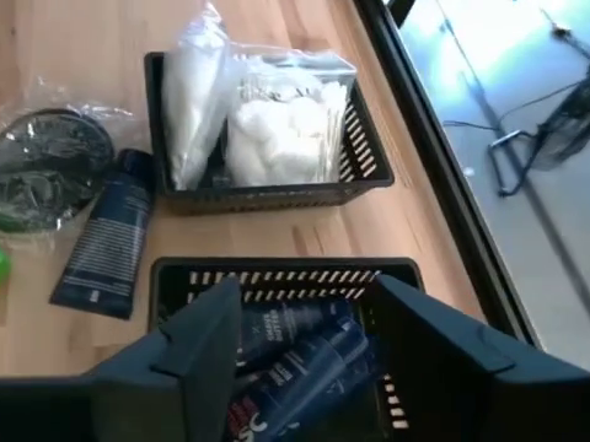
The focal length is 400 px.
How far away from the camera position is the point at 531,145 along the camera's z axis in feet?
4.985

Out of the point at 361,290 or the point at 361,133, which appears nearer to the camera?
the point at 361,290

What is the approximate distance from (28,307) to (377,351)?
0.200m

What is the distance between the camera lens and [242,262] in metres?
0.213

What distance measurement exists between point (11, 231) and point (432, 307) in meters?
0.247

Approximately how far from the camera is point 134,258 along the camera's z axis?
238 millimetres

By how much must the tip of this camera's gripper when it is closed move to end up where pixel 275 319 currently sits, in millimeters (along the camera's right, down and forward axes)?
(-16, 38, 120)

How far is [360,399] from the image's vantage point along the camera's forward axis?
0.244 meters

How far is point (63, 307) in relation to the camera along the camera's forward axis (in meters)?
0.222

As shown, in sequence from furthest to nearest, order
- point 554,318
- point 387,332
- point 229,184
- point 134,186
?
point 554,318, point 229,184, point 134,186, point 387,332

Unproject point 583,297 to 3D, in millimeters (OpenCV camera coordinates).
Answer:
(1056, 283, 1508)

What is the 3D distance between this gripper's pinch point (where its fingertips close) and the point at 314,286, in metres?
0.131

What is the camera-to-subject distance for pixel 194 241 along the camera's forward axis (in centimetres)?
26.5

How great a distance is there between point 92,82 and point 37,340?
19.5 centimetres

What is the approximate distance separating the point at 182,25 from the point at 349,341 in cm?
31.1

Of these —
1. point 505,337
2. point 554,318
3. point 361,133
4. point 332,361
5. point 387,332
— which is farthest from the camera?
point 554,318

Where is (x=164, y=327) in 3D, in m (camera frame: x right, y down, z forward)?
(-0.024, 0.020, 0.072)

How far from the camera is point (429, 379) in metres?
0.077

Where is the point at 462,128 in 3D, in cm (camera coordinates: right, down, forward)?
(72.9, -40.5, 177.5)

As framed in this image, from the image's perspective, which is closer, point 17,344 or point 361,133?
point 17,344

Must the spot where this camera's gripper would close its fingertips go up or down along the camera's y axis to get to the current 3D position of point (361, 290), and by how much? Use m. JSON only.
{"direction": "down", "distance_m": 0.025}

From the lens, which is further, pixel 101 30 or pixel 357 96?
pixel 101 30

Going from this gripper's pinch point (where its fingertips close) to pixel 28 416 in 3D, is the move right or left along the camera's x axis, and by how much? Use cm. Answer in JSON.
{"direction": "left", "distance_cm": 2.8}

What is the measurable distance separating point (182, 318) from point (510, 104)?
7.370 feet

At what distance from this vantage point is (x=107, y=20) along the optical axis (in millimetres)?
332

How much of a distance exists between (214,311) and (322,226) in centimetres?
22.6

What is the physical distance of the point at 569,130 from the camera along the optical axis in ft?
4.915
